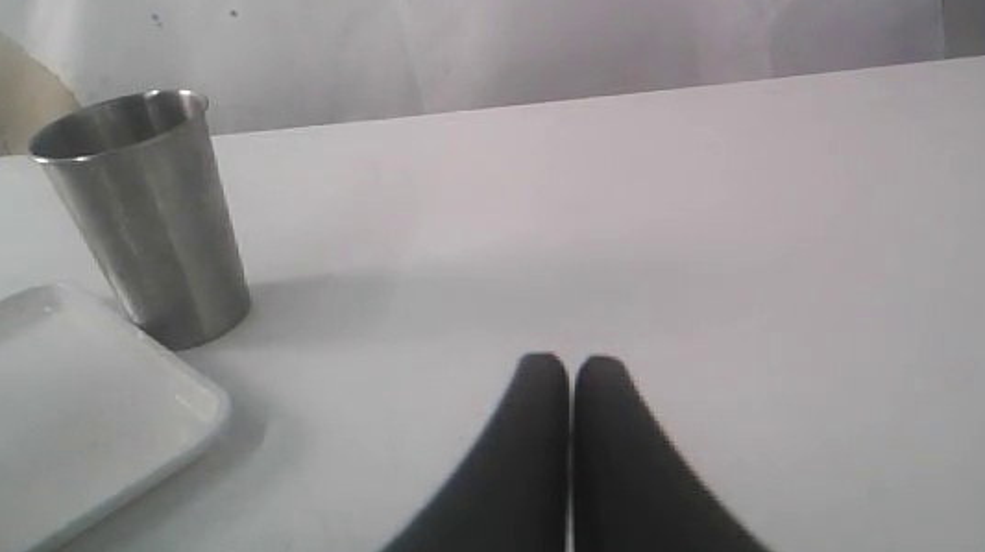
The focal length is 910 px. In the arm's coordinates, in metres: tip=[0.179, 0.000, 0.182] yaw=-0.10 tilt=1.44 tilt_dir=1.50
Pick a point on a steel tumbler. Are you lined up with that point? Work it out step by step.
Steel tumbler: at (148, 218)
Going straight down, the gripper lands: below the image
Offset right in the image ≈ -0.223 m
Offset up in the image ≈ 0.313 m
Image right, in the arm's axes = (cos(yaw), sin(yaw)) = (cos(-0.10), sin(-0.10)) = (0.995, -0.100)
Image up, in the arm's axes = (-sin(yaw), cos(yaw)) = (0.100, 0.995)
Move = offset right × image right + offset up × image up = -0.223 × (0.995, -0.100) + 0.313 × (0.100, 0.995) = (-0.191, 0.334) m
Goal = tip + move = (0.179, 0.000) + (-0.191, 0.334) = (-0.012, 0.334) m
Distance to move = √((-0.191)² + 0.334²) = 0.385 m
Lined up (within 0.02 m)? 0.385 ≥ 0.02, so no
